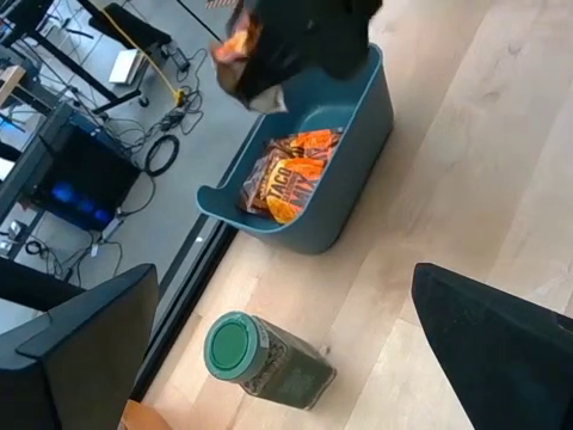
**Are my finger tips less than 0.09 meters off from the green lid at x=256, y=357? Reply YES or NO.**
NO

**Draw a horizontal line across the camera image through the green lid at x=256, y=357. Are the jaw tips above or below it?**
above

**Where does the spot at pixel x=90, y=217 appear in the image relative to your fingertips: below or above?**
above

